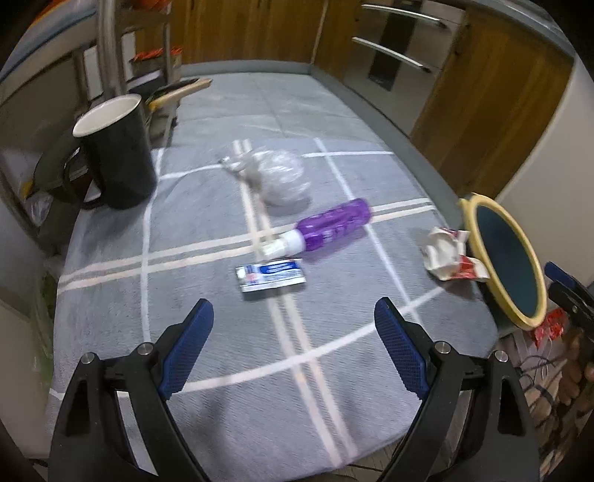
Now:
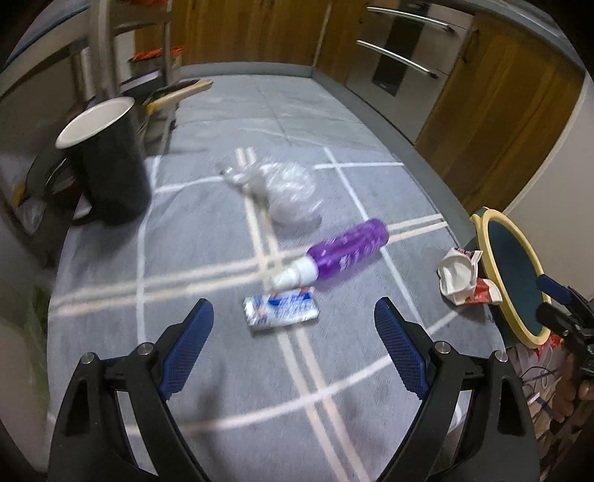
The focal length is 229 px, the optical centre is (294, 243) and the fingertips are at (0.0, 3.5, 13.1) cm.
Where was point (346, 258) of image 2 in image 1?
[331, 231]
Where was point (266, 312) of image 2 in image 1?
[257, 279]
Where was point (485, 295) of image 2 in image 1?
[471, 272]
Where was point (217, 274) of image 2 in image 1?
[215, 248]
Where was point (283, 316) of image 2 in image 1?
[273, 282]
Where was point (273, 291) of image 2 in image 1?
[264, 261]
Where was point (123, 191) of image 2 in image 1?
[131, 178]
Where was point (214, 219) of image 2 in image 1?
[213, 201]
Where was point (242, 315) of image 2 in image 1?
[235, 282]
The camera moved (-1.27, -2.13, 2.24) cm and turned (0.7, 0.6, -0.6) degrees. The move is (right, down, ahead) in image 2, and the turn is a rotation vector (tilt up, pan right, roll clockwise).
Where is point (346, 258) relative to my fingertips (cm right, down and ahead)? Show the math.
Match in image 1: (331, 231)
Lens distortion: small
Without the rotation = (331, 231) rotated by (-0.7, -0.6, 0.6) degrees = (329, 234)
Parallax in y = 234 - 258 = -24 px
Pixels from centre = 234 - 243 = -9 px
Depth = (focal length * move down - pixels from centre * move ahead) / parallax = (229 * (-2.13) - (-9) * 2.24) / (-24) = (-487.77 - (-20.16)) / (-24) = -467.61 / (-24) = 19.5 cm
Right of the camera ~ 4.6 cm
Down from the camera ~ 1.3 cm
From the fingertips = (right, down, depth) - fingertips = (4.6, 1.3, 19.5) - (0.0, 3.5, 13.1) = (4.6, -2.2, 6.4) cm
Between the fingers? no
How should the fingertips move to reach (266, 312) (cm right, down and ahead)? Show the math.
Match in image 1: (257, 279)
Lens distortion: too large to triangulate
Estimated depth ~ 16.6 cm
Right of the camera ~ -2.1 cm
Down from the camera ~ 5.2 cm
From the fingertips = (right, down, depth) - fingertips = (-2.1, 5.2, 16.6) - (0.0, 3.5, 13.1) = (-2.1, 1.7, 3.5) cm
Between the fingers? no
